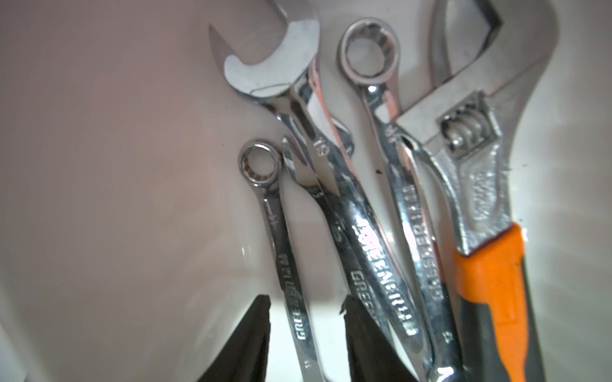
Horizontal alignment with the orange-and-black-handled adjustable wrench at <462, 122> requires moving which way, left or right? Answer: I'd say right.
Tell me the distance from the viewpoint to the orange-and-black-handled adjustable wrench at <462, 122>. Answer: Somewhere near 0.072m.
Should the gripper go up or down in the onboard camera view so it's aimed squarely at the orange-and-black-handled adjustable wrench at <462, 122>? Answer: Up in the wrist-cam view.
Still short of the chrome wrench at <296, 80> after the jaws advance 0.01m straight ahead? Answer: Yes.
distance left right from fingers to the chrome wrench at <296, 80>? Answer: 0.004m to the left.
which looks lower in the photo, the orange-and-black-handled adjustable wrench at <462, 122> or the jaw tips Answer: The jaw tips are lower in the photo.
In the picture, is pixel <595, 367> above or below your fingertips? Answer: Pixel <595, 367> appears below the fingertips in the picture.
